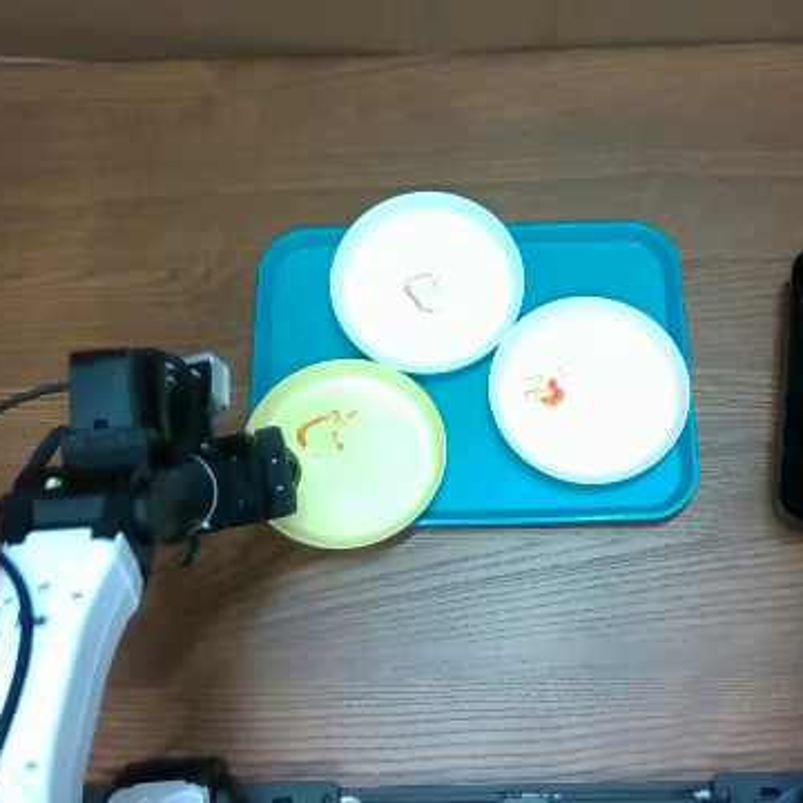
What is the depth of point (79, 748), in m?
0.482
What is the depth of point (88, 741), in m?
0.496
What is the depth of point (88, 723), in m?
0.497
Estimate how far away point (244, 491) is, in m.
0.729
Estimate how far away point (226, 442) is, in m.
0.732
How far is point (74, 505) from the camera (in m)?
0.555
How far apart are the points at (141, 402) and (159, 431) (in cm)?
2.3
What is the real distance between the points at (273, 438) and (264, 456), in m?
0.015
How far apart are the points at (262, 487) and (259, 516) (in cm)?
2.9
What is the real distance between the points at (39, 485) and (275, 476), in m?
0.205
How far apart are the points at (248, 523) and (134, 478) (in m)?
0.164
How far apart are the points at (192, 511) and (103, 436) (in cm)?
9.5
